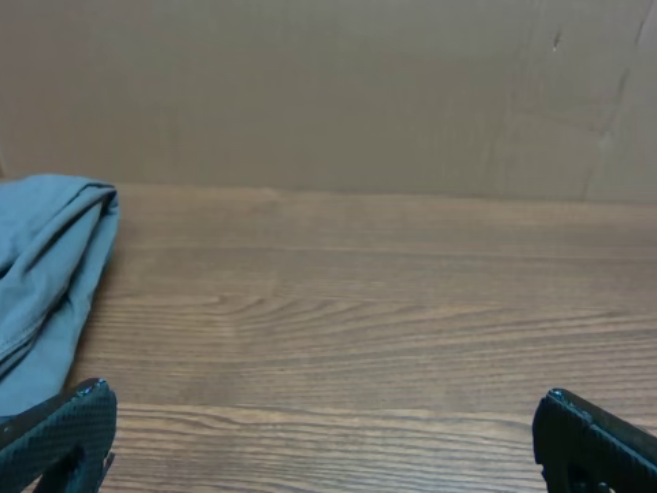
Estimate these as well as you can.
The grey garment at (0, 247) within 74 cm of the fingers' ends? True or false?
Answer: True.
